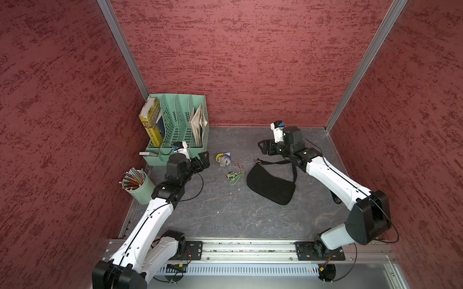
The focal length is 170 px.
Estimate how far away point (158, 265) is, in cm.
53.1
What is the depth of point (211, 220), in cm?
83.8
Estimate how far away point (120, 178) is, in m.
0.799
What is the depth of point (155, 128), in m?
1.012
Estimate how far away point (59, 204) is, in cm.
55.3
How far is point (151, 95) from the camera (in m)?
1.028
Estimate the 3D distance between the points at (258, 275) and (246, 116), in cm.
87.5
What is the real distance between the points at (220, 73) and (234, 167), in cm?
53.7
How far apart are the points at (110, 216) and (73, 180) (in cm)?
26.6
